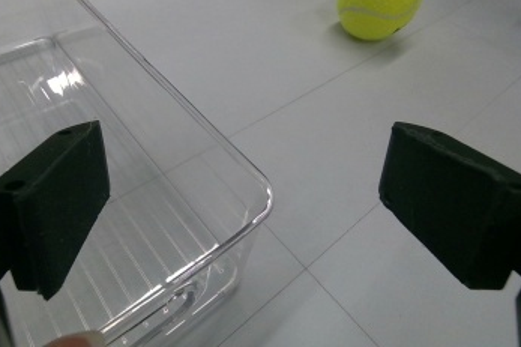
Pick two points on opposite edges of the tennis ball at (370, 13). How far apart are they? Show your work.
True size: about 5.7 cm
Edges: (340, 13), (413, 13)
Apparent size = 413 - 340 = 73 px
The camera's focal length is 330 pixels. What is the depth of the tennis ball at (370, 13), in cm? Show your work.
Distance = focal length * true size / apparent size = 330 * 5.7 / 73 = 25.8 cm
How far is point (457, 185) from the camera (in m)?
0.07
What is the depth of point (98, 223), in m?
0.17
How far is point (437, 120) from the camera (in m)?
0.24
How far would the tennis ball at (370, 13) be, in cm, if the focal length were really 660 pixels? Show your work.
Distance = focal length * true size / apparent size = 660 * 5.7 / 73 = 51.5 cm
